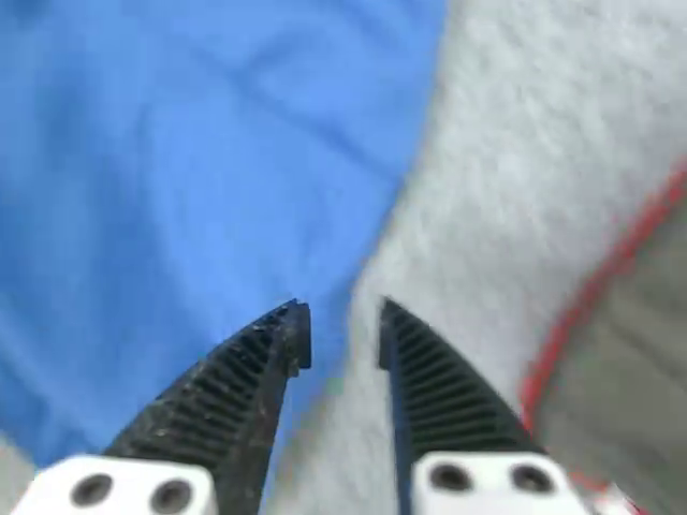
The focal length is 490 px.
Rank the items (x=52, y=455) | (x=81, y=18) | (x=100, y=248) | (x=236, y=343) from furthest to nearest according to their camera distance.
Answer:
(x=52, y=455) > (x=100, y=248) > (x=81, y=18) > (x=236, y=343)

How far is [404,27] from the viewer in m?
0.172

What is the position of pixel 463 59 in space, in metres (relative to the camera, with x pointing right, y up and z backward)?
(0.045, 0.069, -0.175)

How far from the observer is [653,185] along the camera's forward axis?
19.1cm

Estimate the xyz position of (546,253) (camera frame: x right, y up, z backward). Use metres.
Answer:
(0.085, -0.001, -0.199)

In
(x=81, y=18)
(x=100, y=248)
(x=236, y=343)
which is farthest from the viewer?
(x=100, y=248)

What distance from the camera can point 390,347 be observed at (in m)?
0.115

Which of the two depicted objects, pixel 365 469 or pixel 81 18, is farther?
pixel 365 469

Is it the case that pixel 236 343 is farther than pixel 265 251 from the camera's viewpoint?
No

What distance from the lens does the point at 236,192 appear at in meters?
0.188

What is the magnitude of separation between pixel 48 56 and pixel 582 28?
189 mm

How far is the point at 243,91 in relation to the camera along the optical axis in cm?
17.7

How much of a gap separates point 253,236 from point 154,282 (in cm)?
4.6

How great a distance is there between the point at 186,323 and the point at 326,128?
100 mm

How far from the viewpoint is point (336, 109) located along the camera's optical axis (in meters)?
0.180

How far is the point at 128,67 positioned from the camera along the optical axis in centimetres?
17.4

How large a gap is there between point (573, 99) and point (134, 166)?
0.542 feet

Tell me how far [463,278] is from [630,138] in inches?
3.20

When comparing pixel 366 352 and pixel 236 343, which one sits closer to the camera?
pixel 236 343

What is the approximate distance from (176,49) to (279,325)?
0.111 metres

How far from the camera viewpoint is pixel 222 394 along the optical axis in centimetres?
9.7

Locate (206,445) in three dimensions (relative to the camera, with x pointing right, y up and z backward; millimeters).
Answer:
(-23, -33, -85)

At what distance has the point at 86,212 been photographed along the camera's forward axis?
0.190 metres
